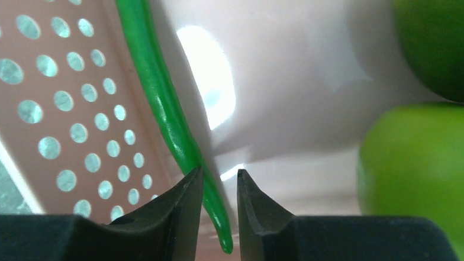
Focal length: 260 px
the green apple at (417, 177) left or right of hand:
Right
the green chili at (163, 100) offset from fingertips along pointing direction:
2.3 cm
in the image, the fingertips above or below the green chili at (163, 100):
Below
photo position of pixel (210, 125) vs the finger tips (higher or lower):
Higher
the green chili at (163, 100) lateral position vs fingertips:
Left by 3.0 cm
